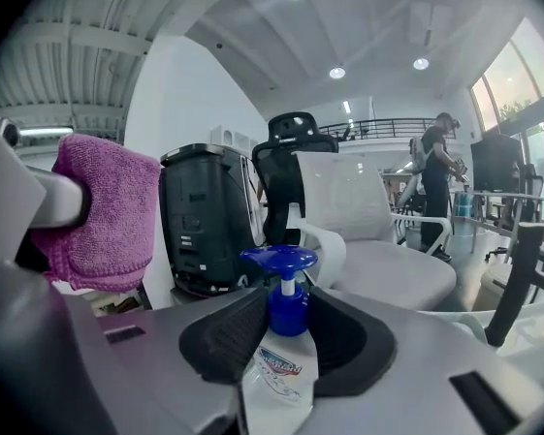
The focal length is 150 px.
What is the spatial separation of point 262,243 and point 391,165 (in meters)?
6.334

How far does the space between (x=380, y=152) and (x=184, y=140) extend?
608.9 cm

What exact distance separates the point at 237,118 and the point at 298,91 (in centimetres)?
426.1

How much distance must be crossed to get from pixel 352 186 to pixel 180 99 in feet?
8.238

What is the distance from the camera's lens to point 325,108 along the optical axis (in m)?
5.109

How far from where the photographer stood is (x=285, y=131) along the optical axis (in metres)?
0.720

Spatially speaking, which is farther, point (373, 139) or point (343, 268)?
point (373, 139)

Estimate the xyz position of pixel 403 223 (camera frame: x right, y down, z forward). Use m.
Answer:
(2.764, 0.126, 2.414)

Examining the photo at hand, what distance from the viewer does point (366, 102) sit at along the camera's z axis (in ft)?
13.963

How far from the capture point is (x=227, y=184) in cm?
92.6

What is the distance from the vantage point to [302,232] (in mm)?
555

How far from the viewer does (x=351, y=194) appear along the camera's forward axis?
2.000 feet

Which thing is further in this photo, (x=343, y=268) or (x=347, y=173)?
(x=347, y=173)

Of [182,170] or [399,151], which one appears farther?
[399,151]

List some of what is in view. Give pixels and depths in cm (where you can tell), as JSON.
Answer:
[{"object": "soap dispenser", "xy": [286, 328], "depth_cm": 8.8}, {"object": "cloth", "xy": [105, 212]}]

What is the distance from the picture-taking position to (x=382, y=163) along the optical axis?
4811 mm

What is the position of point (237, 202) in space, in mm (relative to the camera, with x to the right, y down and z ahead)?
(-243, -100, 1010)

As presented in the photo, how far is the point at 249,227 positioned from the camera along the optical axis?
113.7 centimetres
